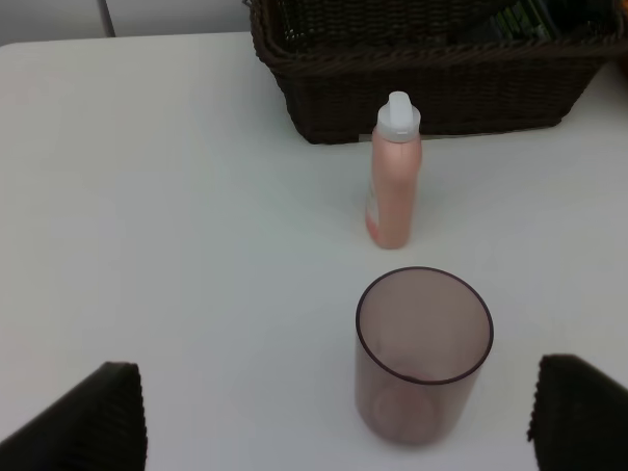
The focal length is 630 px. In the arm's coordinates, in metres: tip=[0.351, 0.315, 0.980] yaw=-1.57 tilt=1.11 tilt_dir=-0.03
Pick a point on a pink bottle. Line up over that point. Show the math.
Pink bottle: pixel (396, 140)
Where the gripper would land: below the picture
Gap right in the picture ≈ 0.059 m
Gap up in the picture ≈ 0.249 m
Picture right, in the arm's axes = (cos(yaw), sin(yaw)) = (cos(-1.57), sin(-1.57)) = (0.001, -1.000)
Picture up, in the arm's axes = (-sin(yaw), cos(yaw)) = (1.000, 0.001)
Move = gap right · picture right + gap up · picture up = 0.059 · (0.001, -1.000) + 0.249 · (1.000, 0.001) = (0.249, -0.059) m
Target = tip + move = (0.351, 0.315) + (0.249, -0.059) = (0.600, 0.256) m
Length of the move = √(0.249² + (-0.059)²) = 0.256 m
Lined up before the move (within 0.02 m)? 0.256 ≥ 0.02, so no
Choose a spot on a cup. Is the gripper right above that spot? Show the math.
Cup: pixel (424, 324)
Where the gripper would land: below the picture
Gap right in the picture ≈ 0.073 m
Gap up in the picture ≈ 0.138 m
Picture right, in the arm's axes = (cos(yaw), sin(yaw)) = (cos(-1.57), sin(-1.57)) = (0.001, -1.000)
Picture up, in the arm's axes = (-sin(yaw), cos(yaw)) = (1.000, 0.001)
Move = gap right · picture right + gap up · picture up = 0.073 · (0.001, -1.000) + 0.138 · (1.000, 0.001) = (0.138, -0.073) m
Target = tip + move = (0.351, 0.315) + (0.138, -0.073) = (0.489, 0.242) m
Length of the move = √(0.138² + (-0.073)²) = 0.156 m
Lined up (within 0.02 m)? 0.156 ≥ 0.02, so no
